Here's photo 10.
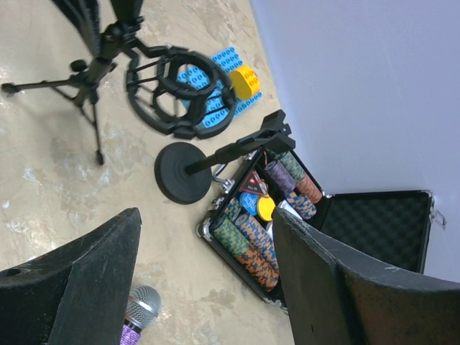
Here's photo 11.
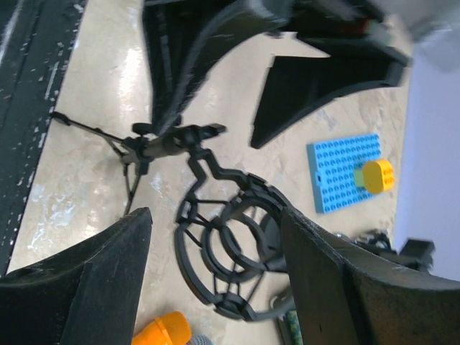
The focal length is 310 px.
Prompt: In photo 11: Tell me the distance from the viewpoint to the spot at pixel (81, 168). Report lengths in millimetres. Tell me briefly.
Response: The spot at pixel (81, 168) sits 368 millimeters from the camera.

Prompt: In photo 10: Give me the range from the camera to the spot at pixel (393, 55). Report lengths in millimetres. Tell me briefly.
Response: The spot at pixel (393, 55) sits 616 millimeters from the camera.

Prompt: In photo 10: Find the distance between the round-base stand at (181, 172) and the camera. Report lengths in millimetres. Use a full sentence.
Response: From where the picture was taken, the round-base stand at (181, 172) is about 528 millimeters away.

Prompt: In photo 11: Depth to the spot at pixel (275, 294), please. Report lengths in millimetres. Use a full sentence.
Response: The spot at pixel (275, 294) appears at a camera distance of 516 millimeters.

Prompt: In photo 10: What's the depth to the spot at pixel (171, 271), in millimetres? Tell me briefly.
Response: The spot at pixel (171, 271) sits 491 millimeters from the camera.

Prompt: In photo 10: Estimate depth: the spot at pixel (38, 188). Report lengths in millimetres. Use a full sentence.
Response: The spot at pixel (38, 188) is at a depth of 396 millimeters.

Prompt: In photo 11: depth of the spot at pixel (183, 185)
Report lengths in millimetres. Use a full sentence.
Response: The estimated depth of the spot at pixel (183, 185) from the camera is 438 millimeters.

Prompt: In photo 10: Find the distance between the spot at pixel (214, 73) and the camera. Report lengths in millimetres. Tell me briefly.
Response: The spot at pixel (214, 73) sits 274 millimeters from the camera.

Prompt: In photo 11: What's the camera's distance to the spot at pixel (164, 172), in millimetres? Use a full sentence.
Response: The estimated depth of the spot at pixel (164, 172) from the camera is 425 millimeters.

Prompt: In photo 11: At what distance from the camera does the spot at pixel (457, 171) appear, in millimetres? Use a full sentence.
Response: Judging by eye, the spot at pixel (457, 171) is 662 millimeters from the camera.

